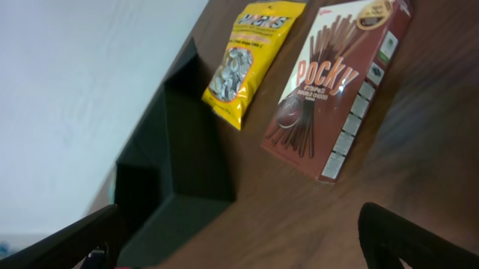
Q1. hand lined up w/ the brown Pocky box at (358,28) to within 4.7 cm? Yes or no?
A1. No

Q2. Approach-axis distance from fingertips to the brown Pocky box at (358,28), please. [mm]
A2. That'd be 136 mm.

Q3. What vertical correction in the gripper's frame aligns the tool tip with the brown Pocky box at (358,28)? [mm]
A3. It's 67 mm up in the gripper's frame.

